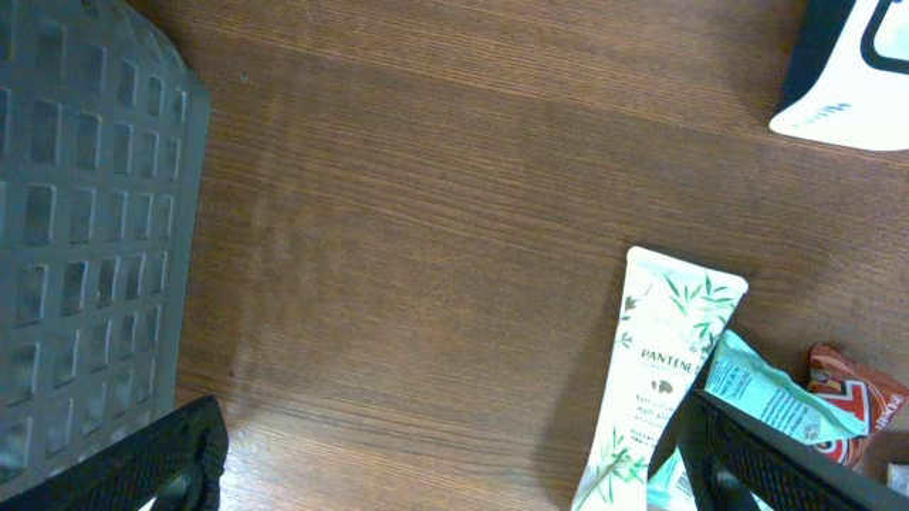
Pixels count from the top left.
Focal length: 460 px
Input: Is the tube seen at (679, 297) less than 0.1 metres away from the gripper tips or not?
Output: no
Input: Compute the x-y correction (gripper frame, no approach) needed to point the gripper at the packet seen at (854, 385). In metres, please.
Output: right: 0.254 metres, down: 0.130 metres
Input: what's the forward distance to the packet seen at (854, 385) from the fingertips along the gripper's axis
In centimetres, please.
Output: 15.5 centimetres
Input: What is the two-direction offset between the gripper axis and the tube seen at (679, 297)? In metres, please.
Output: right: 0.145 metres, down: 0.082 metres
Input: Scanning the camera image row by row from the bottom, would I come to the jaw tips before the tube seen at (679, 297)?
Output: yes
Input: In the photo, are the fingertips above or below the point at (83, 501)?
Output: above
